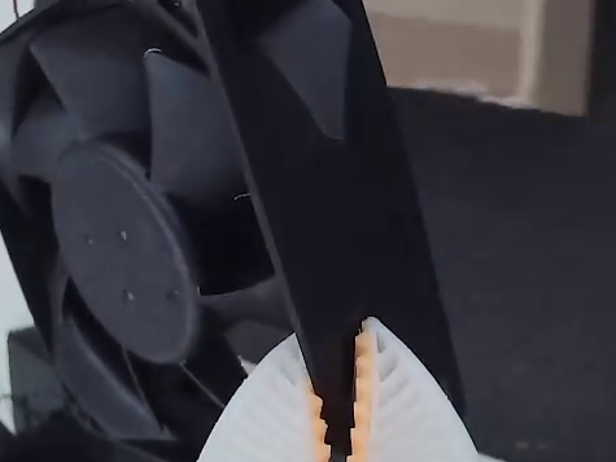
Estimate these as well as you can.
[request] Would pixel (38, 449) be farther from the viewpoint than pixel (413, 139)? (yes/no)
[reply] Yes
[request] Would pixel (551, 161) be farther from the viewpoint than pixel (525, 57)? (yes/no)
[reply] Yes
[request] Would pixel (365, 258) be farther from the viewpoint than pixel (547, 400)? (yes/no)
[reply] No
